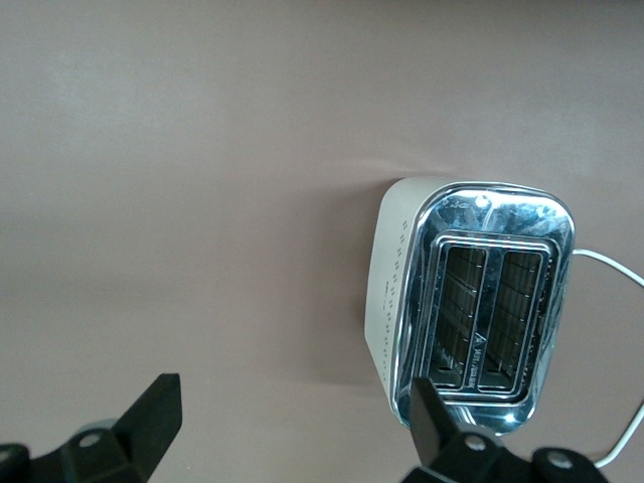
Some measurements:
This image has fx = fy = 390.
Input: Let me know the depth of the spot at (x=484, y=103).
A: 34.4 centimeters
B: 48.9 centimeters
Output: B: 48.9 centimeters
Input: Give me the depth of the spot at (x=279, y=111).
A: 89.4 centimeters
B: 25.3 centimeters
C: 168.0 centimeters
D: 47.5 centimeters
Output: D: 47.5 centimeters
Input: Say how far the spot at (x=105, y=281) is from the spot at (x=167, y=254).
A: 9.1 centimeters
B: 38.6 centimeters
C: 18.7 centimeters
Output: A: 9.1 centimeters
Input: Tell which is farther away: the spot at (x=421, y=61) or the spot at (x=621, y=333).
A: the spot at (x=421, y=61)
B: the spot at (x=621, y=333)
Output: B: the spot at (x=621, y=333)
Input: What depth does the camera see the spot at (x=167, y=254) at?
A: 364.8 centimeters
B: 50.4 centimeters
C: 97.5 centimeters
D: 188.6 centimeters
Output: B: 50.4 centimeters
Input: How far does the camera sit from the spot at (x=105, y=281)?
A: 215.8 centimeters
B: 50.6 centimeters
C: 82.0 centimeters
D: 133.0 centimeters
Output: B: 50.6 centimeters
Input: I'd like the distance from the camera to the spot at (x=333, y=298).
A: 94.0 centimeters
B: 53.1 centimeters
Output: B: 53.1 centimeters
